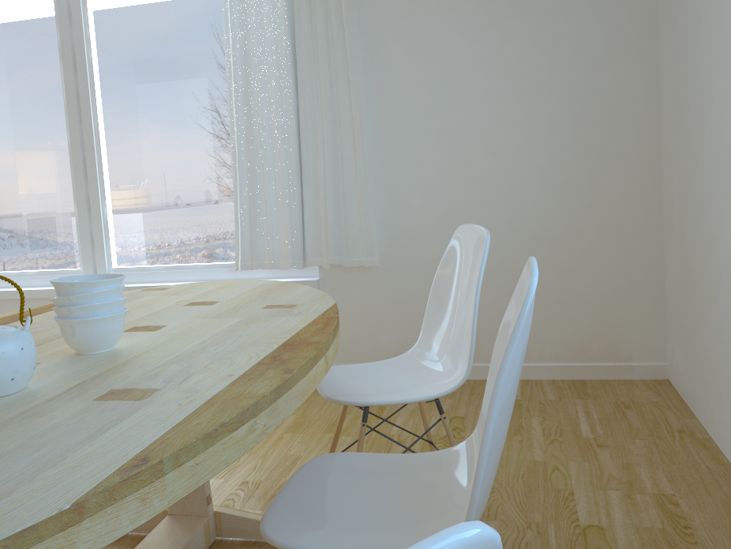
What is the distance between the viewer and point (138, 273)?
3.98 metres

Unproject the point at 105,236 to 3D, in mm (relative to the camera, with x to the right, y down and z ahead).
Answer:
(-1504, -219, 4007)

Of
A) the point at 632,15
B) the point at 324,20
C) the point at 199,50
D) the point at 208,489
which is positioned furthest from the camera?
the point at 199,50

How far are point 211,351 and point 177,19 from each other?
9.47ft

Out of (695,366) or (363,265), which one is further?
(363,265)

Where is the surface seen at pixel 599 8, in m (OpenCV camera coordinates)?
(1.09, -1.24, 3.22)

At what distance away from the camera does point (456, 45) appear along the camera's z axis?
3379 millimetres

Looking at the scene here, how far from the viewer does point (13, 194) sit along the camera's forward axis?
162 inches

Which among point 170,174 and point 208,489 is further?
point 170,174

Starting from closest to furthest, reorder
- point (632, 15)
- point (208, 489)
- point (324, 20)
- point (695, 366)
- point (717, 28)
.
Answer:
1. point (208, 489)
2. point (717, 28)
3. point (695, 366)
4. point (632, 15)
5. point (324, 20)

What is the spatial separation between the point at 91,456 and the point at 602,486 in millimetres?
1891

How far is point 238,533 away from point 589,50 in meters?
2.59

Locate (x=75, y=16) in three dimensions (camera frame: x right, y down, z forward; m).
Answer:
(-1.63, -1.45, 3.83)

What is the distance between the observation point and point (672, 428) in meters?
2.80

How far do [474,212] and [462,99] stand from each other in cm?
56

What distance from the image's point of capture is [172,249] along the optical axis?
3946mm

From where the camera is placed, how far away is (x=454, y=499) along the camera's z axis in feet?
4.29

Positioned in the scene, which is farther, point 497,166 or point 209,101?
point 209,101

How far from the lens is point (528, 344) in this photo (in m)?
3.53

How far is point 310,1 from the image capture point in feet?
11.2

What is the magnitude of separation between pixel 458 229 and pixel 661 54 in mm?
1694

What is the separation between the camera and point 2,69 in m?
4.00

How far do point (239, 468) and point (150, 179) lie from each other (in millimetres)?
1922
